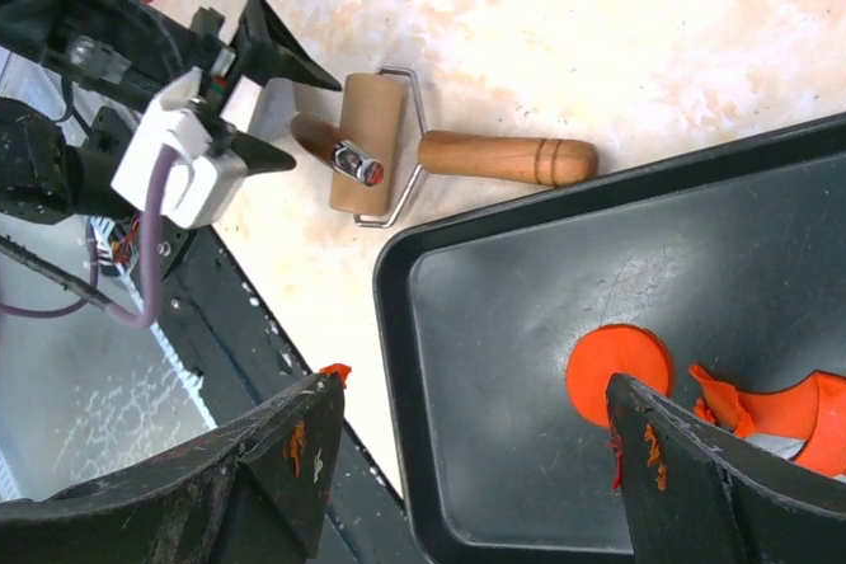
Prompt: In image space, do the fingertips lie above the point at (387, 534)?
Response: Yes.

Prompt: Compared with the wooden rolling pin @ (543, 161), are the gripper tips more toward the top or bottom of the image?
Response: The gripper tips are nearer the bottom of the image than the wooden rolling pin @ (543, 161).

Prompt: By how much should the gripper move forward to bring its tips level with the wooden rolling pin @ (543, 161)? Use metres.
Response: That'd be 0.196 m.

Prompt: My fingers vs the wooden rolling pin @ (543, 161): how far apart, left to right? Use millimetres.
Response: Around 38 mm to the right.

